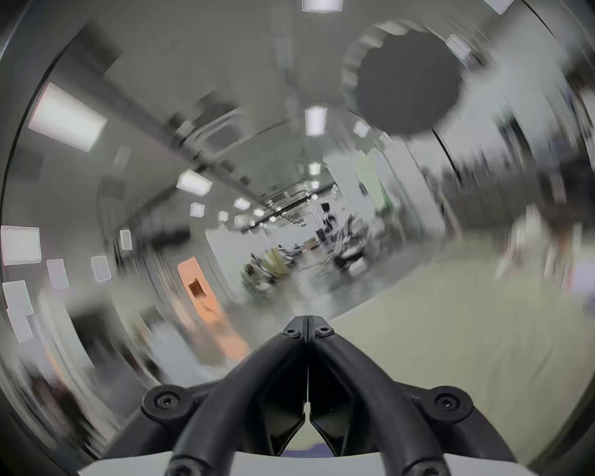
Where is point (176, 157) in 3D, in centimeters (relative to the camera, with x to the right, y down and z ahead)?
(-380.8, -244.1, 529.8)

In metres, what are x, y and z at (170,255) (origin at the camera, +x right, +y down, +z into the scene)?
(-5.207, 0.736, 7.310)

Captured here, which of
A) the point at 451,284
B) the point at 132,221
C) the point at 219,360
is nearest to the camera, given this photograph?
the point at 451,284

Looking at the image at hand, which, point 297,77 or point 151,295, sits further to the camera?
point 151,295

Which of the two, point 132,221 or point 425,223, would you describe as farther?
point 132,221

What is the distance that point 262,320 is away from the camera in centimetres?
405.0

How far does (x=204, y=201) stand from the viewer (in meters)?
8.183

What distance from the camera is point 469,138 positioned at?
6.866m

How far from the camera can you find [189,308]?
7156mm

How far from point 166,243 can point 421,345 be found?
7933 mm

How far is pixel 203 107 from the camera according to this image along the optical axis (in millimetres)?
4266

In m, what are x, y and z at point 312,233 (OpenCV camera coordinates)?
(0.609, -0.193, 8.126)

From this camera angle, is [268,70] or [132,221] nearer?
[268,70]

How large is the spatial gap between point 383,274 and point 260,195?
6.953 metres

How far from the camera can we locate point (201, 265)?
23.918 feet

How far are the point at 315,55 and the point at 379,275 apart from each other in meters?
5.457

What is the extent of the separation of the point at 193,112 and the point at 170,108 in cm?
68.5

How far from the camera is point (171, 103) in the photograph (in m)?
3.545

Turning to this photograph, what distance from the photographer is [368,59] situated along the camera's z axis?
0.838 metres

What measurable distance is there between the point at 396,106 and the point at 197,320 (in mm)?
8776

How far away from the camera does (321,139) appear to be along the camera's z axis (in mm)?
6404

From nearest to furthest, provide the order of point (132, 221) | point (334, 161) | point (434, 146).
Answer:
point (334, 161), point (132, 221), point (434, 146)

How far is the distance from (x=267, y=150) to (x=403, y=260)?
6.840m
